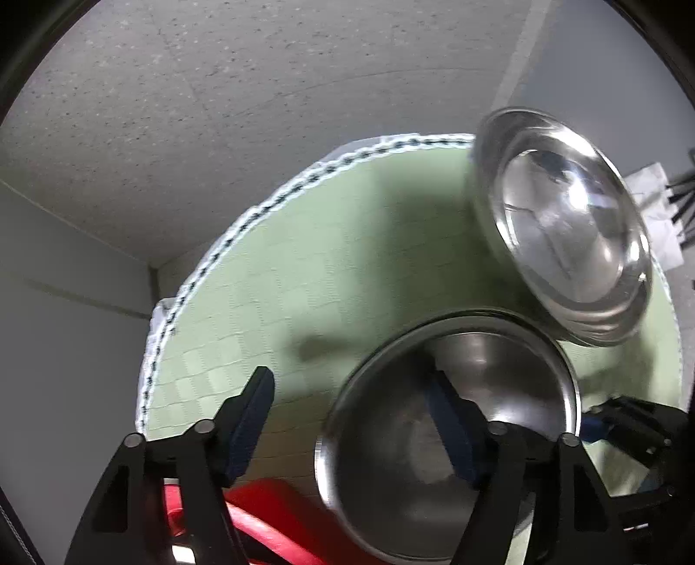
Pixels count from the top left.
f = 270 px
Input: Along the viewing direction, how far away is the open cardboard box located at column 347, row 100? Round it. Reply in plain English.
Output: This photo doesn't show any open cardboard box.
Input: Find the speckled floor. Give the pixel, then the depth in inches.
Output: column 260, row 108, 24 inches
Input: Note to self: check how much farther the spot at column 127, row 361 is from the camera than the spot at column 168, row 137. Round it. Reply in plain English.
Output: Along the optical axis, the spot at column 127, row 361 lies beyond the spot at column 168, row 137 by 11 inches.
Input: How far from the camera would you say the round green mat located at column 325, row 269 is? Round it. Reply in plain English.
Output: The round green mat located at column 325, row 269 appears at a camera distance of 7 inches.
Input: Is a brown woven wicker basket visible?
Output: no
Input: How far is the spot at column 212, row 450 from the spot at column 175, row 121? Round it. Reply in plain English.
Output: The segment joining the spot at column 212, row 450 and the spot at column 175, row 121 has a length of 33 inches.
